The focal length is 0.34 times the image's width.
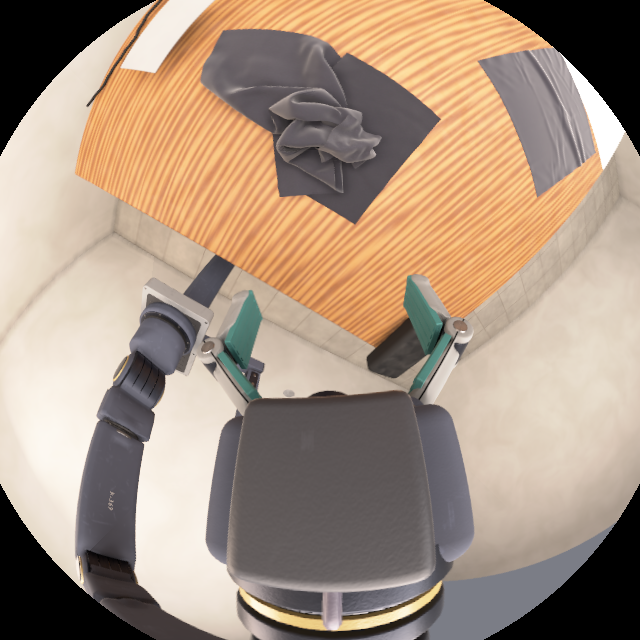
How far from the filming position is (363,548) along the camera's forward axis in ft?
0.056

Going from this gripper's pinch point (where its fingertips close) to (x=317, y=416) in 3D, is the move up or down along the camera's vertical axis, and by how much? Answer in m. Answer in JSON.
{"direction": "down", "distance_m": 0.031}

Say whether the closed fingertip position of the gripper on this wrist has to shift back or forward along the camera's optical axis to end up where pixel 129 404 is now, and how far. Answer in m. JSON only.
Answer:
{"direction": "forward", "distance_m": 0.080}

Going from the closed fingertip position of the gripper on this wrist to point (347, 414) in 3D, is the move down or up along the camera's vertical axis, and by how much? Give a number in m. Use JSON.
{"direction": "down", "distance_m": 0.031}

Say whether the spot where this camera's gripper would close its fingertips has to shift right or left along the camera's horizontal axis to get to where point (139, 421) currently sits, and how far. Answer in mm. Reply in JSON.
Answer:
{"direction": "left", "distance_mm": 275}

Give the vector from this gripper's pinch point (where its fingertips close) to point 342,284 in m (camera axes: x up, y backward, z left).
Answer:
(0.086, -0.471, -0.057)

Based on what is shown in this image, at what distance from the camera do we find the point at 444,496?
0.107 ft

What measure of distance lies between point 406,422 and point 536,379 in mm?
2410

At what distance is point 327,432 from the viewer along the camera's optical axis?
0.032m

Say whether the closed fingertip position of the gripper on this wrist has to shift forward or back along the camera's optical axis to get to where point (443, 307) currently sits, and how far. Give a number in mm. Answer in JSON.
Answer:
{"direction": "back", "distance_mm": 37}

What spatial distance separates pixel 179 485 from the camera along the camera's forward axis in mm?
625

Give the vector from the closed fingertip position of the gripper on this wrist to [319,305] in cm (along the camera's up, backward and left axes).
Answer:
(2.9, -52.3, 0.8)

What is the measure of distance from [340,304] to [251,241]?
1.043 ft

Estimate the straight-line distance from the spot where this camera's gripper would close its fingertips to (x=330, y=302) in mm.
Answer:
517

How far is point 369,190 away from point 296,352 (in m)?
1.406

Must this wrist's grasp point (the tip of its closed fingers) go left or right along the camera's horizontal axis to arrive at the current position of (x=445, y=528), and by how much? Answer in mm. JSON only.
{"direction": "right", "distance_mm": 22}

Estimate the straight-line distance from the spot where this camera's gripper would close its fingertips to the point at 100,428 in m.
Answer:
0.337

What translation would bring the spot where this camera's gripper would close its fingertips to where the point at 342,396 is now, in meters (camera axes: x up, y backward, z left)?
(-0.029, 0.099, 0.003)

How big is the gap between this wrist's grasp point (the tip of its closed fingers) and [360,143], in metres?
0.371

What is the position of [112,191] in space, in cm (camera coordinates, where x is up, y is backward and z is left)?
(38.6, -34.9, 62.4)
